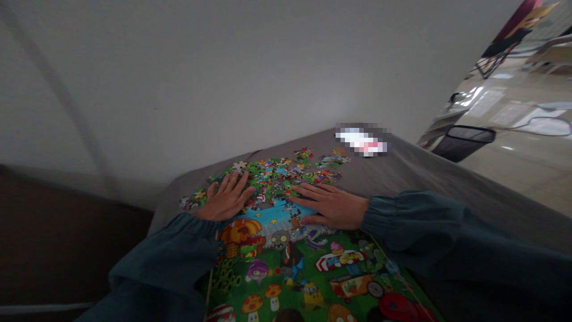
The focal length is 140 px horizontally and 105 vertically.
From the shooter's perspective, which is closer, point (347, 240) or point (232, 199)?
point (347, 240)

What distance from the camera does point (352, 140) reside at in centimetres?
43.8

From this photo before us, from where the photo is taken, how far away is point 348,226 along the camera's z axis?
8.69 inches

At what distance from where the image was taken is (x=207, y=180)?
0.406 metres

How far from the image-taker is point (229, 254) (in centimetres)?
25.2

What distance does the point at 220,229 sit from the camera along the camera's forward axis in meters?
0.292

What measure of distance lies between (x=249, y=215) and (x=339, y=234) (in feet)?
0.602

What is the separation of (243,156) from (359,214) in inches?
15.11

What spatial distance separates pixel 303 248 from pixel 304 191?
5.06 inches

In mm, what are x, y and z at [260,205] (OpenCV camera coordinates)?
(-67, 131, 325)

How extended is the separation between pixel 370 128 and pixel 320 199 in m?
0.383

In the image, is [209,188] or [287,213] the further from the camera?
[209,188]

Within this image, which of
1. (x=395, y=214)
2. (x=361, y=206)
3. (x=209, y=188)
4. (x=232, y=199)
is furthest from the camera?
(x=209, y=188)

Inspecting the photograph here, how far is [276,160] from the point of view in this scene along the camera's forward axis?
428mm

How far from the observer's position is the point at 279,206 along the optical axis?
0.312 m

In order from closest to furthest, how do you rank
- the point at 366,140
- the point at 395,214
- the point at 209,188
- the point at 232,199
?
1. the point at 395,214
2. the point at 232,199
3. the point at 209,188
4. the point at 366,140

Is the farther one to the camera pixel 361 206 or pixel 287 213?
pixel 287 213

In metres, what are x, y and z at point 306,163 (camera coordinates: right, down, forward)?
(0.045, 0.005, 0.401)

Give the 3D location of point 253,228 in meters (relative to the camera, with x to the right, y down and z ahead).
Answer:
(-0.073, 0.174, 0.282)

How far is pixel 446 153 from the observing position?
106.9cm

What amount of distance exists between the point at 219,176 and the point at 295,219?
0.271 meters

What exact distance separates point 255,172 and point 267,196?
0.349ft

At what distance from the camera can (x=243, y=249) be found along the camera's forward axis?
9.99 inches
